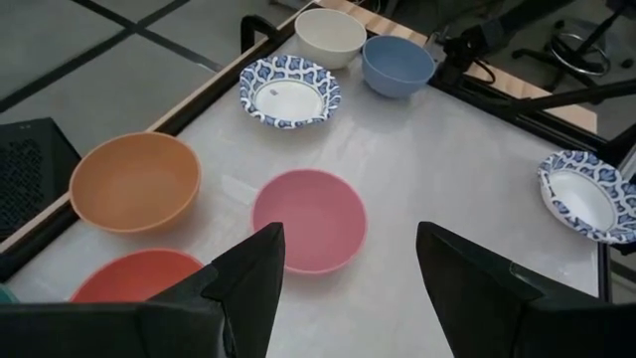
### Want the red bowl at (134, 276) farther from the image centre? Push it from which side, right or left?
right

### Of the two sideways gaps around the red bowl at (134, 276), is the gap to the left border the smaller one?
yes

